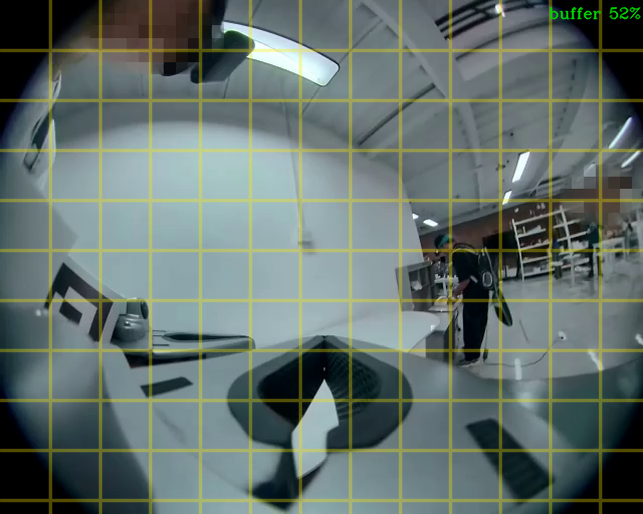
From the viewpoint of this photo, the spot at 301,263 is 86.2 centimetres away.
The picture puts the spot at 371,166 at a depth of 162.9 centimetres.
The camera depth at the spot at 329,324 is 89.3 centimetres.
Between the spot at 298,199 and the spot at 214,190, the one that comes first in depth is the spot at 214,190.
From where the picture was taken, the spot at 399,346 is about 51.0 centimetres away.
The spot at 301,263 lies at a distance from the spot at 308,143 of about 102.7 centimetres.
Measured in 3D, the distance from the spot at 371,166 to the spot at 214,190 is 170.0 centimetres.
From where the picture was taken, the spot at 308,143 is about 108.2 centimetres away.
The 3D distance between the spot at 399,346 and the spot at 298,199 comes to 96.0 centimetres.
